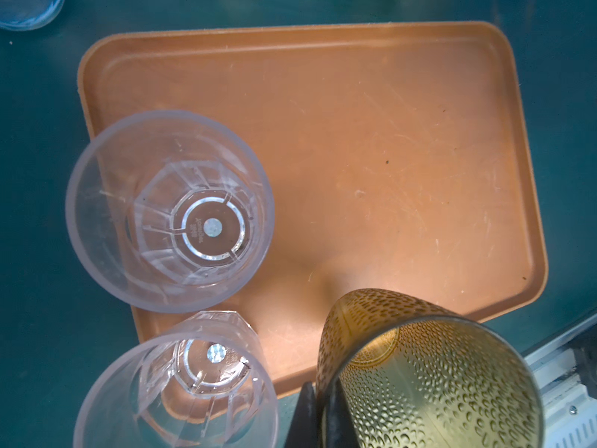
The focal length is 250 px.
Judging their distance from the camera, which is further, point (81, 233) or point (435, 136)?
point (435, 136)

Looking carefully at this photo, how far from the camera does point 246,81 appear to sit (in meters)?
0.215

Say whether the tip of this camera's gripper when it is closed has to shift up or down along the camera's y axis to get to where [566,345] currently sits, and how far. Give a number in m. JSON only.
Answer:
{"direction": "down", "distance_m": 0.069}

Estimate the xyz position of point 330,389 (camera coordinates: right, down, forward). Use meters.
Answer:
(0.010, 0.049, 0.075)

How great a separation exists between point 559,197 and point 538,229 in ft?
0.182

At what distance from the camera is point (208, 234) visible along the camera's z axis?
7.80 inches

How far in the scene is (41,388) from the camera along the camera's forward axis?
0.581 feet

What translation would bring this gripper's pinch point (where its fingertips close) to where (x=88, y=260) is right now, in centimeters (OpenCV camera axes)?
(-9.2, -4.4, 2.0)

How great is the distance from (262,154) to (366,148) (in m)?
0.092

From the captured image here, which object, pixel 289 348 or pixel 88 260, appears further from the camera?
pixel 289 348

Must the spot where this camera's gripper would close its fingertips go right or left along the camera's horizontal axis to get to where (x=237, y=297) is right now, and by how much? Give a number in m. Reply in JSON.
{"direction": "left", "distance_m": 0.054}

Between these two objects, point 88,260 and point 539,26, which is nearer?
point 88,260

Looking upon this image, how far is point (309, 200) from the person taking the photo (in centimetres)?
21.4

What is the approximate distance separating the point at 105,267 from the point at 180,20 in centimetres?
19.2

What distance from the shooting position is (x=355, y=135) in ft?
0.740

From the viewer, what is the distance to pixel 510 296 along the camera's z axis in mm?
240

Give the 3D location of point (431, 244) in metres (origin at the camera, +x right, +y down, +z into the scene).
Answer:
(0.128, 0.019, 0.229)

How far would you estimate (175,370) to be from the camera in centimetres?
17.8

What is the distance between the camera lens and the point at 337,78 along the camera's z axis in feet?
0.746

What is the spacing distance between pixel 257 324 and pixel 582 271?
0.368 metres

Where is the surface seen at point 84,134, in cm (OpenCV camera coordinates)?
(-15.0, -5.8, 19.6)

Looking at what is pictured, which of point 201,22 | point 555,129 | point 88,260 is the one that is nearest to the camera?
point 88,260

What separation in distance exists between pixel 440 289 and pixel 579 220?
0.664 ft

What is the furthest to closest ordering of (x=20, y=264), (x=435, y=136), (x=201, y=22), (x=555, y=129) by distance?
(x=555, y=129) > (x=435, y=136) > (x=201, y=22) > (x=20, y=264)

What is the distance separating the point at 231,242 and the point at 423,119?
20.6 cm

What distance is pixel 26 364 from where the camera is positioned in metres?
0.177

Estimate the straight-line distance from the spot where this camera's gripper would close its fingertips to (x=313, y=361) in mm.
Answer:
124
